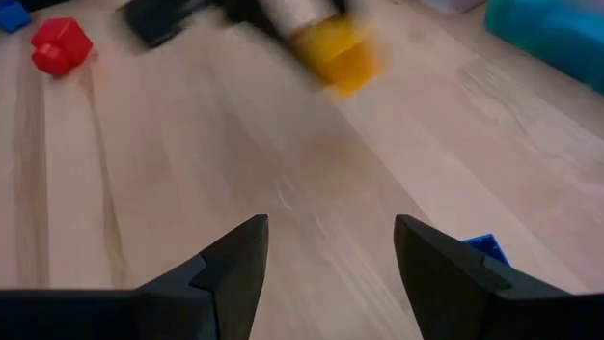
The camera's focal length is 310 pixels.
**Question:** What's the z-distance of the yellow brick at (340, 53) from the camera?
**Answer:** Looks like 174 millimetres.

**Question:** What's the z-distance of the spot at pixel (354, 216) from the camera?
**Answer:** Looks like 205 millimetres.

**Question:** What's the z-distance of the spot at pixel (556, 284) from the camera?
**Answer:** Looks like 170 millimetres.

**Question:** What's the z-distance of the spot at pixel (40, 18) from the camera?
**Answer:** Looks like 396 millimetres.

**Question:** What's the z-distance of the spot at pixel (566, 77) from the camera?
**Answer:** Looks like 253 millimetres.

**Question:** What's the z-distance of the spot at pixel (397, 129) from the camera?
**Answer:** Looks like 241 millimetres.

